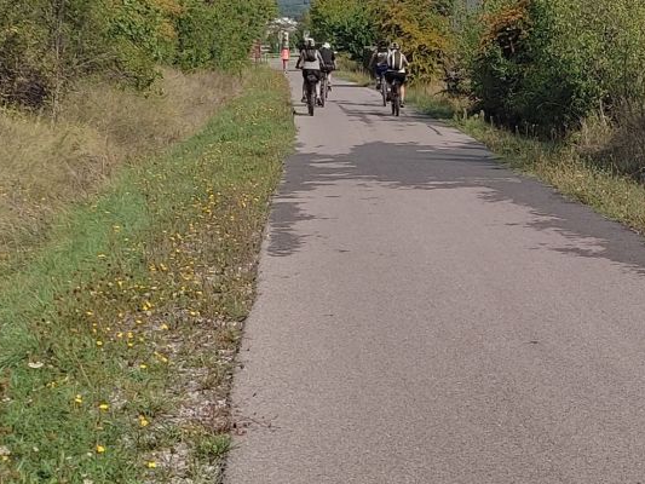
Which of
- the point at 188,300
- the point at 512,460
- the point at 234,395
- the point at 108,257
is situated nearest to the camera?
the point at 512,460

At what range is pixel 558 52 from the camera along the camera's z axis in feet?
70.2

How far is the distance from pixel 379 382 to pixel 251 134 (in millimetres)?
16195

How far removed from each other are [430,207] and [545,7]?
965 centimetres

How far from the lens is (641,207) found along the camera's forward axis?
1203 cm

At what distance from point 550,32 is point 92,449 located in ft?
58.0

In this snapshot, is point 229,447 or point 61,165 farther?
point 61,165

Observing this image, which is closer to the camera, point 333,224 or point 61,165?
point 333,224

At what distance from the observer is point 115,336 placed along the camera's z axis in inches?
270

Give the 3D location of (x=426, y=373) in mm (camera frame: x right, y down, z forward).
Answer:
(424, 532, 6147)

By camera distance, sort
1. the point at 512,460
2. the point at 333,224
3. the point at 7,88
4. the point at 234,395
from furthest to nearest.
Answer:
the point at 7,88
the point at 333,224
the point at 234,395
the point at 512,460

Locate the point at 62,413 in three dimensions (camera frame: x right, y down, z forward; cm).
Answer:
(-90, 60, 550)

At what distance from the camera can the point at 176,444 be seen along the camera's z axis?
206 inches

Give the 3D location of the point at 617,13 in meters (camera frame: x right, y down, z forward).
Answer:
(4.03, -3.12, 20.45)

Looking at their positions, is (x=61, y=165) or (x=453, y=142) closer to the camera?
(x=61, y=165)

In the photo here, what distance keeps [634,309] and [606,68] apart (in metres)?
13.6

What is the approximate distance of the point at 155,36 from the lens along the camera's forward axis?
85.5 ft

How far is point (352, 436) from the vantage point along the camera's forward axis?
17.1 ft

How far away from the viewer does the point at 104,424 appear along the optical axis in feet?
17.6

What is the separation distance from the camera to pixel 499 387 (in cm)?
584

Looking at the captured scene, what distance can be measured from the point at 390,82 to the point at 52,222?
70.0 ft

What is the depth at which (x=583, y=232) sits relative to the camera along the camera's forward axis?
35.8 feet

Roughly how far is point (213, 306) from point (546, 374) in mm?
2267
